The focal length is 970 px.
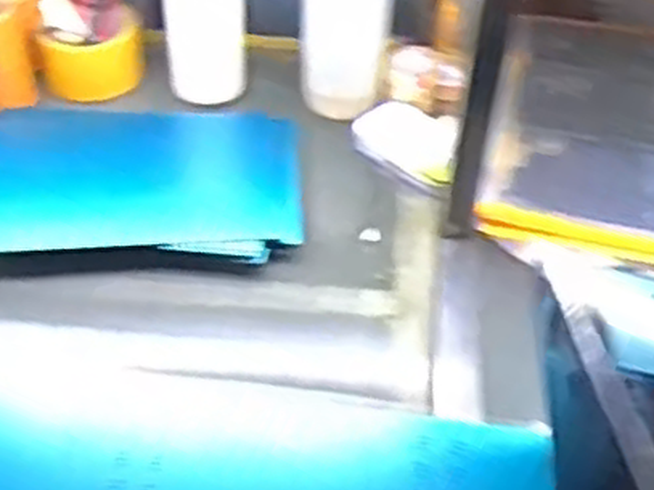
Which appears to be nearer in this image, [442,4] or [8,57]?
[8,57]

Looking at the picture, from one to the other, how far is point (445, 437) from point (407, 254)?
0.183 m

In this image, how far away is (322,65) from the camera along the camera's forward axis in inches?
34.95

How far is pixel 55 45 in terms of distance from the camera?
0.876 metres

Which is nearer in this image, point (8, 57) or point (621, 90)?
point (8, 57)

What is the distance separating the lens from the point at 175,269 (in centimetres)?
73.9

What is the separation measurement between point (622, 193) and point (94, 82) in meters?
0.491

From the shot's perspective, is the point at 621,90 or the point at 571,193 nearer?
the point at 571,193

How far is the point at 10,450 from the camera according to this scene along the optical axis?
62.4 cm

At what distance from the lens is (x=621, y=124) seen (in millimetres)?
949

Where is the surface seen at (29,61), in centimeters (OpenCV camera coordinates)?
(-27.0, -16.6, 87.3)

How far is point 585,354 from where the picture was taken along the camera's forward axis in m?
0.587

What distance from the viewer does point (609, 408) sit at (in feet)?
1.818

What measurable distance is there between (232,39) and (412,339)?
0.356m

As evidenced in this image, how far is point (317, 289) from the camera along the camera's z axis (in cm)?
75.1

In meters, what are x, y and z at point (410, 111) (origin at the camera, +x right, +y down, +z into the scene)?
(0.076, -0.122, 0.896)

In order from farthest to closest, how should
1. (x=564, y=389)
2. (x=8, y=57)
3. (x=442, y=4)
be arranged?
1. (x=442, y=4)
2. (x=8, y=57)
3. (x=564, y=389)

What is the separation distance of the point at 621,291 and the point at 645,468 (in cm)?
13.7

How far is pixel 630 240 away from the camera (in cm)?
79.6

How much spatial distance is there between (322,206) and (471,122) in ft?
0.523

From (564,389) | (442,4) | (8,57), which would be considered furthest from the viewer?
(442,4)

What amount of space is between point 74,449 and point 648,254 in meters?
0.458

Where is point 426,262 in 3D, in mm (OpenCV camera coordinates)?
(79, 14, 781)
